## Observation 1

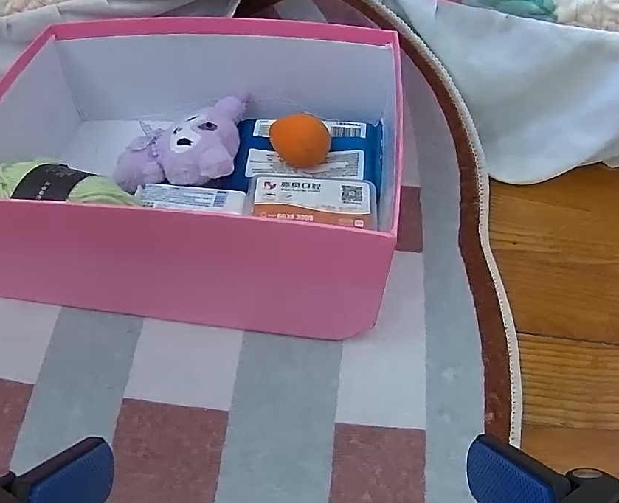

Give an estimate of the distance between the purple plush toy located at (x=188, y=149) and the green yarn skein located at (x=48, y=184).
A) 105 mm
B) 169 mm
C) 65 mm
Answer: A
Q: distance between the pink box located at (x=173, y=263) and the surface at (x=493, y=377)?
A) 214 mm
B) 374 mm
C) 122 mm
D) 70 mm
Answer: A
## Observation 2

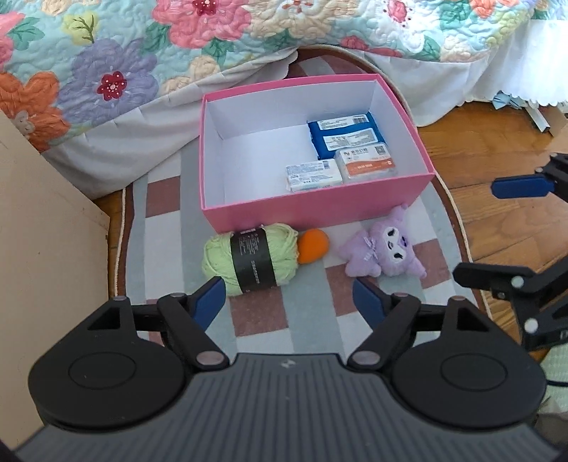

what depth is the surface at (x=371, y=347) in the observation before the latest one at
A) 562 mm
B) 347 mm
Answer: B
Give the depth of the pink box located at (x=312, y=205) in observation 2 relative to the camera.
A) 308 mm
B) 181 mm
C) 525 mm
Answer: A
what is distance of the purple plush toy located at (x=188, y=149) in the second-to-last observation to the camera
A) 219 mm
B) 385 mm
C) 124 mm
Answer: B
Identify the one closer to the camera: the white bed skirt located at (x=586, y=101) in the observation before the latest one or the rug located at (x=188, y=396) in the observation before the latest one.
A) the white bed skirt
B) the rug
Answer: B
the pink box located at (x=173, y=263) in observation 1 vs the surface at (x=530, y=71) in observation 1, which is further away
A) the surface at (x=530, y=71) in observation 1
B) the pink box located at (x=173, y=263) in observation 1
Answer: A
